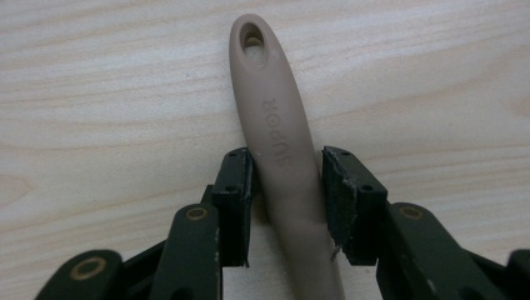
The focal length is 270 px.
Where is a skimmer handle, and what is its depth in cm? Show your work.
Pixel: (281, 144)
Edges: (256, 167), (314, 151)
Span in the image = sqrt((314 - 256)^2 + (167 - 151)^2) = 60 px
True span: about 2.0 cm
Depth = focal length * true span / span in the image = 270 * 2.0 / 60 = 9.0 cm
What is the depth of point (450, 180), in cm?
11.4
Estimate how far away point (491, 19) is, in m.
0.111
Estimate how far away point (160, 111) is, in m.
0.111
